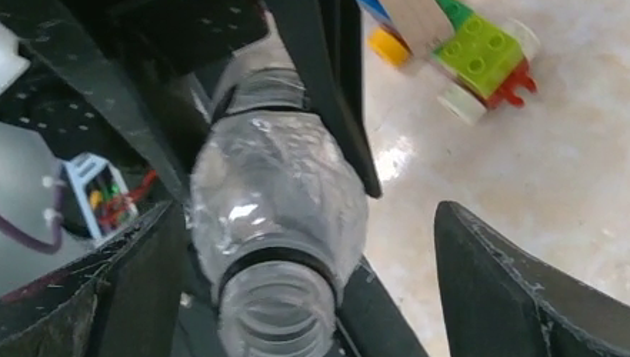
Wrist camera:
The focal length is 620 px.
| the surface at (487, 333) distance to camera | 103 millimeters |
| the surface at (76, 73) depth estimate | 190 millimeters |
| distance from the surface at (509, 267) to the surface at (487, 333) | 11 millimeters |
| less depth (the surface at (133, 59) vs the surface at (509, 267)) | The surface at (509, 267) |
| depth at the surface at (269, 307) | 144 millimeters |
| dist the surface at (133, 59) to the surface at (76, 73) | 21 millimeters |
